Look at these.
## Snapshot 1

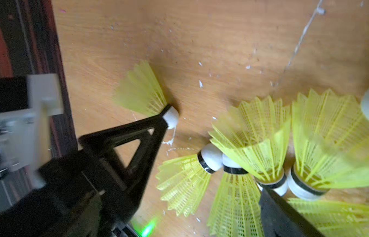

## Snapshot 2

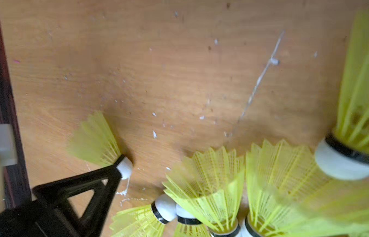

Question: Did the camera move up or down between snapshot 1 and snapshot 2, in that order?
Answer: up

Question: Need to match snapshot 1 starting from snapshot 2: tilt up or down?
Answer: down

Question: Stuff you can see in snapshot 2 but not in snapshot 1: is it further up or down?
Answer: up

